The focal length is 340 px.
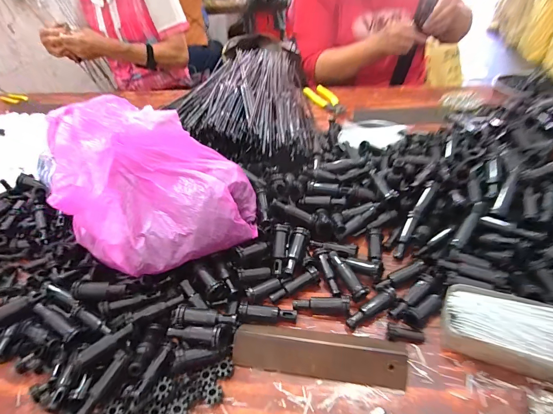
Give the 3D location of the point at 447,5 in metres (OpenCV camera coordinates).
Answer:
(0.385, -0.452, 0.758)

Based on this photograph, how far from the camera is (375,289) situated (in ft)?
1.329

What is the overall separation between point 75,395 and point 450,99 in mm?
823

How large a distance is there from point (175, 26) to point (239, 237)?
92.5cm

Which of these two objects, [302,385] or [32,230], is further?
[32,230]

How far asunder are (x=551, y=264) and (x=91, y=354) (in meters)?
0.503

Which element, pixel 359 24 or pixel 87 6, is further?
pixel 87 6

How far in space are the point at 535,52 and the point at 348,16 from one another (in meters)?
2.075

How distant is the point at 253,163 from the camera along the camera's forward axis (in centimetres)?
57.0

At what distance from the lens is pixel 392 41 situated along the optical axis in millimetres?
820

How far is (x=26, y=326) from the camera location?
39.2 cm

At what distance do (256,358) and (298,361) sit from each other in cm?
4.5

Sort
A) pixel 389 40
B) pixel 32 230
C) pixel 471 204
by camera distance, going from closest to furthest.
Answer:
pixel 471 204 < pixel 32 230 < pixel 389 40

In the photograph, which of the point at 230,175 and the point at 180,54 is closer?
the point at 230,175

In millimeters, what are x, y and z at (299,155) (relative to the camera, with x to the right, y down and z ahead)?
(40, -87, 571)

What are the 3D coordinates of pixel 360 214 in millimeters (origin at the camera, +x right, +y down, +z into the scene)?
(117, 11, 467)

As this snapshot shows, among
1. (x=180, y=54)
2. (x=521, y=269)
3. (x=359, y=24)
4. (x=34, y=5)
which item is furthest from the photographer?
(x=34, y=5)

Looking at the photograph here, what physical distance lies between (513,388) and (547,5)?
2.671m

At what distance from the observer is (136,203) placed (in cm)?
41.9

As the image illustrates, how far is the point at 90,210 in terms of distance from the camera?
0.366m

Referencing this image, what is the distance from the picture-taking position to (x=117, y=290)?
0.383 m

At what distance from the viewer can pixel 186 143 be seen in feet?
1.550

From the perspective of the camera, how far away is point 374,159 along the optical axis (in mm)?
536
